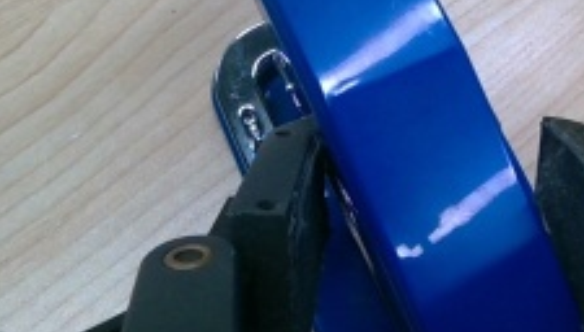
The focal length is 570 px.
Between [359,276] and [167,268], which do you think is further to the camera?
[359,276]

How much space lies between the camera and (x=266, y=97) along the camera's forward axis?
0.13 metres

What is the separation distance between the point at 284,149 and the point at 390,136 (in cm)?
1.7

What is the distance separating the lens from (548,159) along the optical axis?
9.2 cm

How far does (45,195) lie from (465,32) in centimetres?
11.1

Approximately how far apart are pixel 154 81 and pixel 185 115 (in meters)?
0.01

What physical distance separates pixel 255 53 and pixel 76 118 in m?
0.05

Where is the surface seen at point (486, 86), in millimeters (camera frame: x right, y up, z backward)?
(49, 20, -136)

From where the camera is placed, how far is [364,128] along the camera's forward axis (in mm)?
84

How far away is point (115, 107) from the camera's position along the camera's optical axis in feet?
0.49

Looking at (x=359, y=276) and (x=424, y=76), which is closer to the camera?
(x=424, y=76)

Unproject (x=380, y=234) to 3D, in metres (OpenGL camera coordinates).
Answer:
(0.013, -0.010, -0.082)

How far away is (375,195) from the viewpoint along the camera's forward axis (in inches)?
3.26

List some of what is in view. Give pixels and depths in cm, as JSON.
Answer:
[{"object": "blue stapler", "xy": [411, 167], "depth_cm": 8.3}]

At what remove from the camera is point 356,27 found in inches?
3.38

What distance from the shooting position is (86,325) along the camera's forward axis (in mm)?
133

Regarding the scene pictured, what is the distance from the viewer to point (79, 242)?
0.14 meters

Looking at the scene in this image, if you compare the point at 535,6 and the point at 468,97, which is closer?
the point at 468,97
